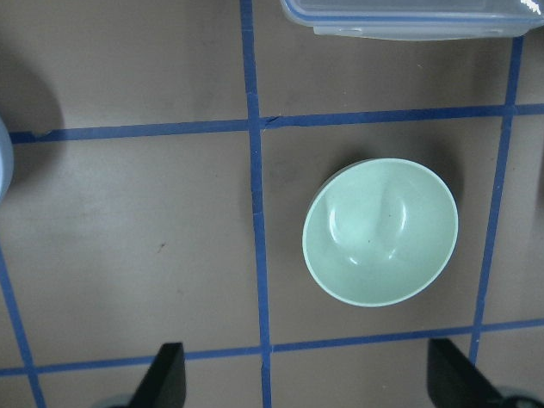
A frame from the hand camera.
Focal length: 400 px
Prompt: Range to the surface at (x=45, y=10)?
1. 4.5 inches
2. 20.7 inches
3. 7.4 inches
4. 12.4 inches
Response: 4

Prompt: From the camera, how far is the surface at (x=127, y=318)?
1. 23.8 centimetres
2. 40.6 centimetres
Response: 2

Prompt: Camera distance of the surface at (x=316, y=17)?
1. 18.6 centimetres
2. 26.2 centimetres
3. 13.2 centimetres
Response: 2

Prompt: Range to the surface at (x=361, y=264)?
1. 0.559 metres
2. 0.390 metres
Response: 2

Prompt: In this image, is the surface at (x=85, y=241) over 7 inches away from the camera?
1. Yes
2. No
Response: 1

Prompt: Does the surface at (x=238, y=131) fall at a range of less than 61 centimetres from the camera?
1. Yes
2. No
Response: 1

